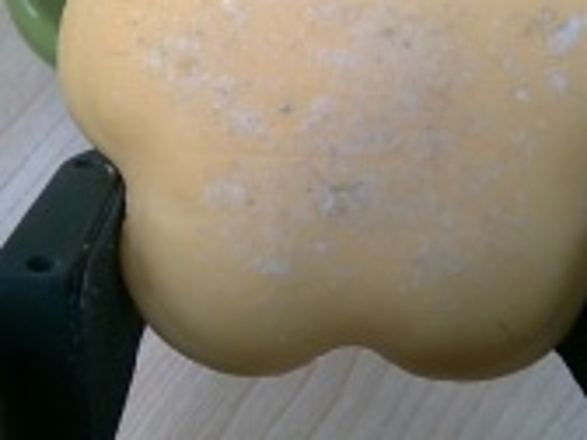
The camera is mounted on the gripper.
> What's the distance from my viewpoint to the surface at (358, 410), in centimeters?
Roughly 18.7 centimeters from the viewpoint.
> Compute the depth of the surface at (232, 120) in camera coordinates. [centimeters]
About 6.3 centimeters.
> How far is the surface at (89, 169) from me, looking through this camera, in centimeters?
Estimated at 8.4 centimeters.
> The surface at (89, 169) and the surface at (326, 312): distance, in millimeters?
Close to 34 millimeters.
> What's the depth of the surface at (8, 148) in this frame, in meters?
Maybe 0.183 meters.
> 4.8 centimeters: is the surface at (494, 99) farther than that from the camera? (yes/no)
Yes.
